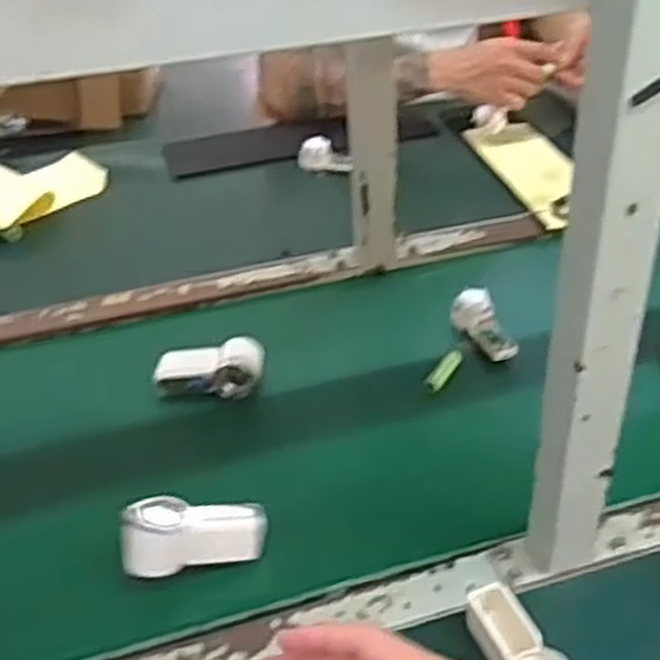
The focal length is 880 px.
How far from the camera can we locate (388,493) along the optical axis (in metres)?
0.867

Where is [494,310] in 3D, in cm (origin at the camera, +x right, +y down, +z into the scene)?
(16.5, -2.0, 88.0)

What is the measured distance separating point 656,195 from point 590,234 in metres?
0.040

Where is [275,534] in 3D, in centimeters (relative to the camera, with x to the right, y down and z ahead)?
(-5.1, 19.5, 84.5)

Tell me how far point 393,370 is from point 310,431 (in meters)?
0.100

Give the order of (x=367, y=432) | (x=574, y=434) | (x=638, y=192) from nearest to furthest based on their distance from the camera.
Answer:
(x=638, y=192) < (x=574, y=434) < (x=367, y=432)

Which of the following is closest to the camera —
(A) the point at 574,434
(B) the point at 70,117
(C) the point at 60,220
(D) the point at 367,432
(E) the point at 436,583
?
(A) the point at 574,434

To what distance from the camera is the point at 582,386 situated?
52.5cm

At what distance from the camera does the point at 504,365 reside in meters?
0.844

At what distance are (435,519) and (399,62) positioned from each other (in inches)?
24.62

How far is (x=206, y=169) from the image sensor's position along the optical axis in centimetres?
116.7

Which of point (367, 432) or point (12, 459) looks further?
point (367, 432)

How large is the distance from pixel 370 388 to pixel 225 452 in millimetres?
150

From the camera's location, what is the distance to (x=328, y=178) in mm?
1144

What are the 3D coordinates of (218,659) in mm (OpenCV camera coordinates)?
(-74, 220, 592)

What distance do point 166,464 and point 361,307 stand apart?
259mm

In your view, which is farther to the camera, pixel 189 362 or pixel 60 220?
pixel 60 220

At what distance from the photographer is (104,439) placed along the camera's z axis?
2.611 feet

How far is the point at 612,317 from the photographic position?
49.8cm

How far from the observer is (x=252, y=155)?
1168 millimetres

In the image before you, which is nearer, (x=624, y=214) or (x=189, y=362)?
(x=624, y=214)

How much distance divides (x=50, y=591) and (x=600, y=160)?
1.827ft

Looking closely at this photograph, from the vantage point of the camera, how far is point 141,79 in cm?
282.7
